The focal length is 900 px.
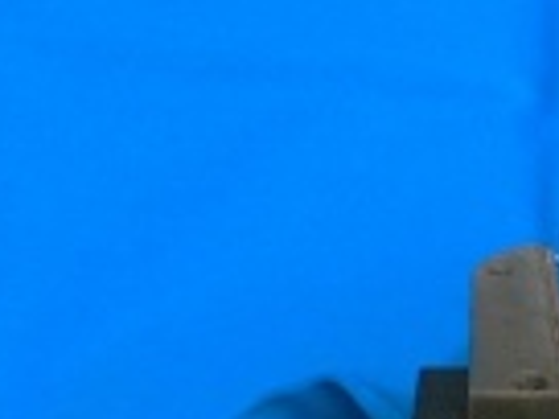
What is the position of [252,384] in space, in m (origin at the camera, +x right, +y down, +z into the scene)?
(-0.003, 0.025, 0.132)

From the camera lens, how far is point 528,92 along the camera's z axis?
17.4 centimetres

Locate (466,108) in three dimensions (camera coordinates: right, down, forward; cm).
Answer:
(3.7, -2.0, 17.3)

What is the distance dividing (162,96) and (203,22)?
23 millimetres

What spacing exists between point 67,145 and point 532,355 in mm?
114

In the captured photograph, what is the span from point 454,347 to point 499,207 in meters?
0.036

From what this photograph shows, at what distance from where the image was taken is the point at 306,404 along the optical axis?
11.9 centimetres

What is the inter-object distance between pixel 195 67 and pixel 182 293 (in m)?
0.054

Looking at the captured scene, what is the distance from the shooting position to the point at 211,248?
0.518 ft

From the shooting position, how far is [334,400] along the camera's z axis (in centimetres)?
11.8

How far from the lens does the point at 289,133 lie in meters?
0.173

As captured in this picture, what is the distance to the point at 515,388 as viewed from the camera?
3.06 inches

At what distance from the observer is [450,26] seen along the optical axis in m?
0.190

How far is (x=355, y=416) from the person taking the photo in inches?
4.54

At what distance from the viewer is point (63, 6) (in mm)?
203

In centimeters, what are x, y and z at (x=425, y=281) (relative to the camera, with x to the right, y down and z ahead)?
(2.5, 1.2, 14.8)

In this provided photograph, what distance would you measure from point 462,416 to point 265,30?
0.404 feet
